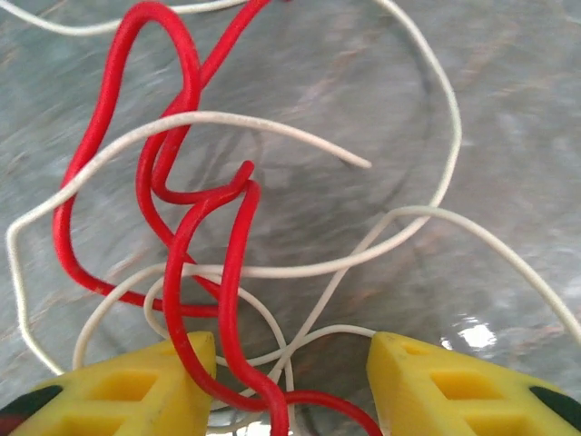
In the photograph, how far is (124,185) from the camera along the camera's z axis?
3.74 inches

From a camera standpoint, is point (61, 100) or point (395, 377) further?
point (61, 100)

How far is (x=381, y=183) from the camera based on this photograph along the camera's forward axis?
0.092 metres

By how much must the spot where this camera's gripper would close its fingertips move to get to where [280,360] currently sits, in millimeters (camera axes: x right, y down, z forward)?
(-4, 3, 1)

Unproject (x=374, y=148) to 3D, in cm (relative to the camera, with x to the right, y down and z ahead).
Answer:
(2.1, -1.7, 9.1)

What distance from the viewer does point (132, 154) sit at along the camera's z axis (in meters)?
0.095

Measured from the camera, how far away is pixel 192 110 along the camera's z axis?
6.8cm

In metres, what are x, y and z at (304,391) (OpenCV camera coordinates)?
(0.003, 0.045, 0.091)

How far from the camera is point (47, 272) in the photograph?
0.097 meters

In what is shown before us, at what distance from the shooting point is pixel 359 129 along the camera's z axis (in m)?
0.091

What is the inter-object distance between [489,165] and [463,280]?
0.099 ft

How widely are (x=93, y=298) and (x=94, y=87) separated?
0.057 metres

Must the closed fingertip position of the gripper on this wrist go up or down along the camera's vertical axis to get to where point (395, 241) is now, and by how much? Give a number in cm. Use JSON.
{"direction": "up", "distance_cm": 2.9}

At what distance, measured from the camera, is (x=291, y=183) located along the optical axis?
0.093 metres

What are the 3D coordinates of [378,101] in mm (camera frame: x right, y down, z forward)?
(22, -29, 91)

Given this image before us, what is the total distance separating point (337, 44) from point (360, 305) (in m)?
0.068

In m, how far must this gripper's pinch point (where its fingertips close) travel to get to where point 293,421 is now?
0.020

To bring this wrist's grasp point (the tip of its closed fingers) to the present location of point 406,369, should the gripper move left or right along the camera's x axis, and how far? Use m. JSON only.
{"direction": "right", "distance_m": 0.022}

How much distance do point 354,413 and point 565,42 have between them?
0.108m

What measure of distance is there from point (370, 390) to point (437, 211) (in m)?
0.050

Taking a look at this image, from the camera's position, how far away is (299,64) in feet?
0.301

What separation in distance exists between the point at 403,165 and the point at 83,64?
89 millimetres

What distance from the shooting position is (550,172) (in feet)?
0.293

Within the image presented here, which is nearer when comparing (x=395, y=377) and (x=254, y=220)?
(x=395, y=377)
